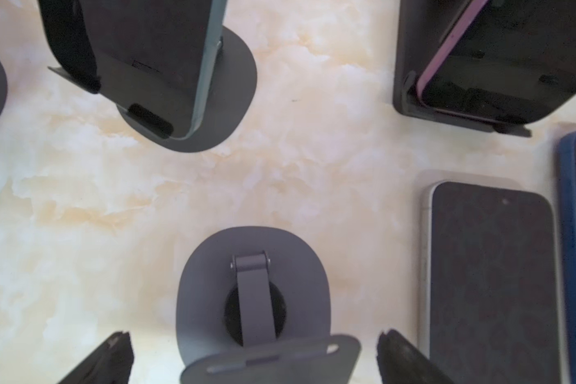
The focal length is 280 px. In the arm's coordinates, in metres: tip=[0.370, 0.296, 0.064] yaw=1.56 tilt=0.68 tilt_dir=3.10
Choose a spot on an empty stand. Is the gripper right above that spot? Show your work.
Empty stand: pixel (251, 274)
Where the gripper would land: (248, 321)
Offset right in the picture ≈ 0.002 m
Offset up in the picture ≈ 0.020 m
Picture right, in the arm's axes = (cos(yaw), sin(yaw)) = (cos(1.56), sin(1.56)) = (0.011, 1.000)
Picture up, in the arm's axes = (-sin(yaw), cos(yaw)) = (-1.000, 0.011)
Move = offset right · picture right + offset up · picture up = 0.002 · (0.011, 1.000) + 0.020 · (-1.000, 0.011) = (-0.020, 0.002) m
Goal = tip + move = (0.370, 0.296) + (-0.020, 0.002) = (0.350, 0.298) m
Length of the move = √((-0.020)² + 0.002²) = 0.02010 m
Lined up (within 0.02 m)? 0.02010 ≥ 0.02, so no
